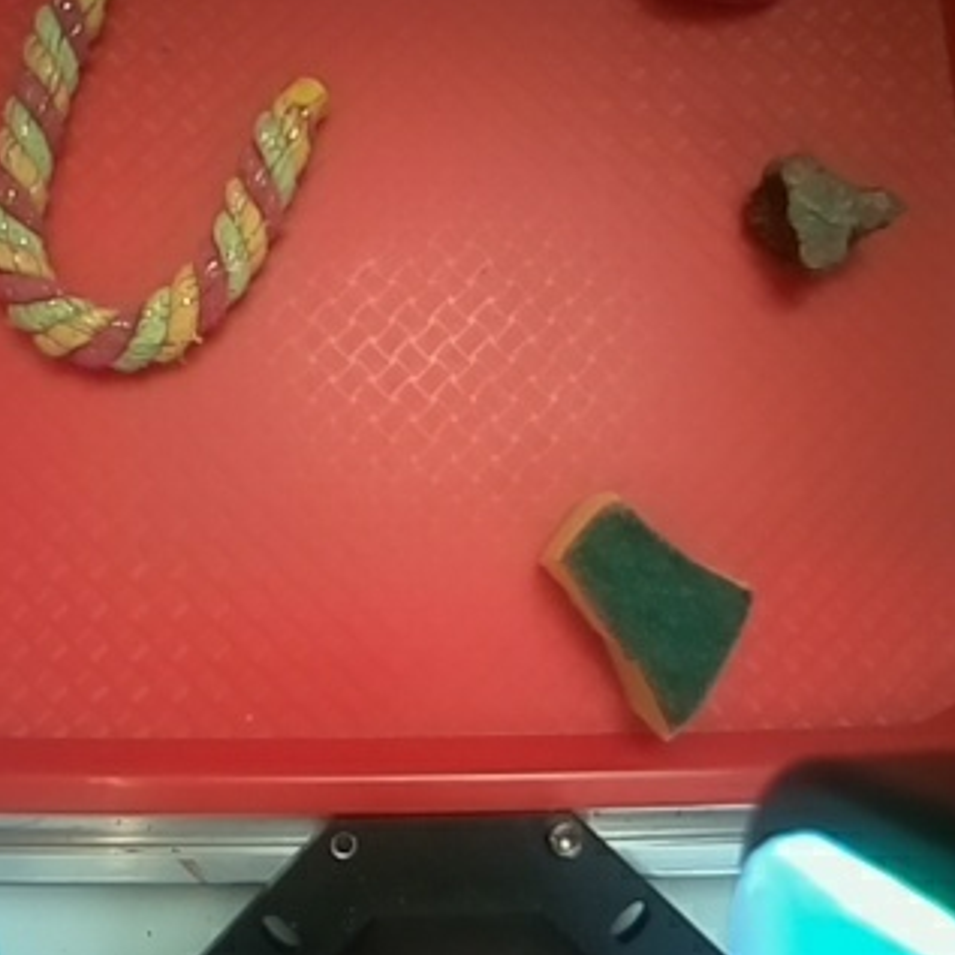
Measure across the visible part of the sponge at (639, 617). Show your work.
True span: about 5.7 cm
Edges: (545, 552), (721, 674)
Apparent span = sqrt((721 - 545)^2 + (674 - 552)^2) = 214 px
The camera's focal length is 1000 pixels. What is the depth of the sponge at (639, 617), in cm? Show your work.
Distance = focal length * true span / apparent span = 1000 * 5.7 / 214 = 26.6 cm
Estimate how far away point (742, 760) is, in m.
0.283
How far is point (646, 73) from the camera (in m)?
0.312
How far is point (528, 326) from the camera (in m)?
0.302
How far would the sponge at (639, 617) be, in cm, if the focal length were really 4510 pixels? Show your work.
Distance = focal length * true span / apparent span = 4510 * 5.7 / 214 = 120.1 cm
